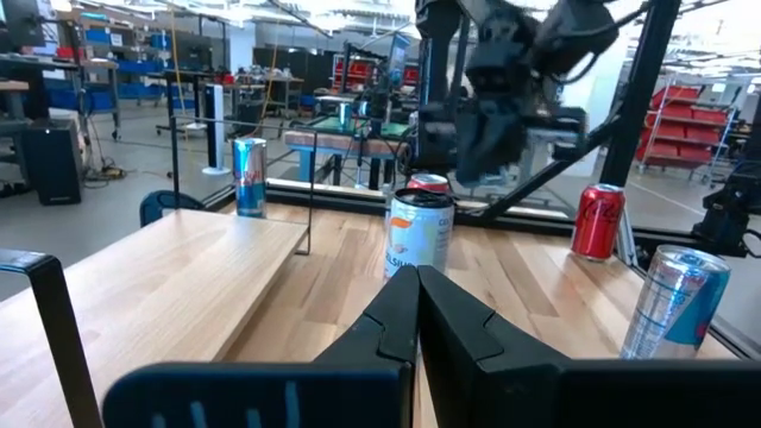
In the camera image, which way does the gripper travel when it goes straight from the pale canned beverage @ (687,274) over to the white can @ (421,215): right or left?
a: right
b: left
b
To correct an aim that landed on the pale canned beverage @ (687,274) when the white can @ (421,215) was the target, which way in the image should it move, right or left?
a: left
b: right
a
